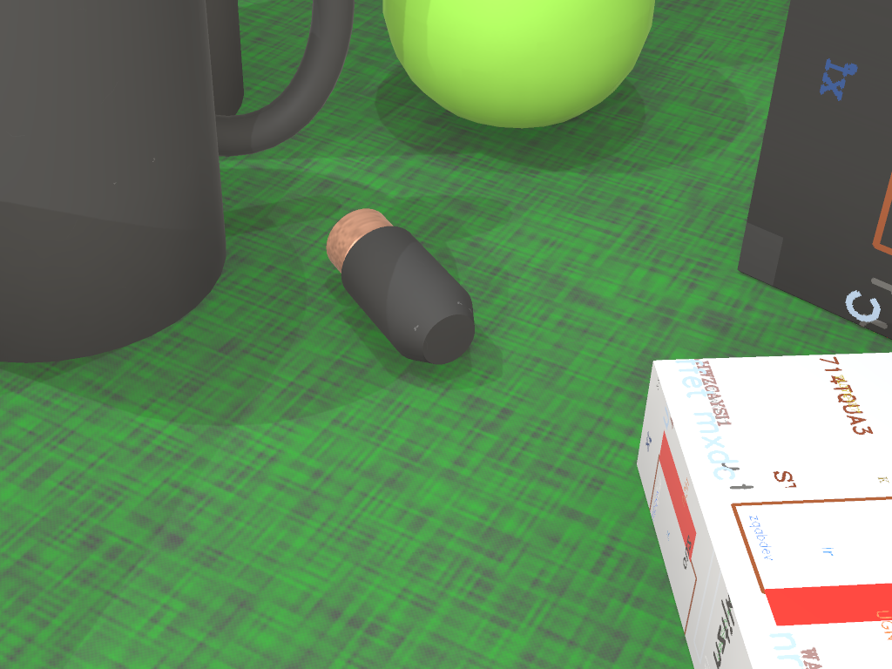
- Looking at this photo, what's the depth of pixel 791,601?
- 22.0 cm
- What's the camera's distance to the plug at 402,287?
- 30.1 cm
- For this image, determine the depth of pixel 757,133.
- 39.7 cm
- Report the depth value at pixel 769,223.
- 32.9 cm
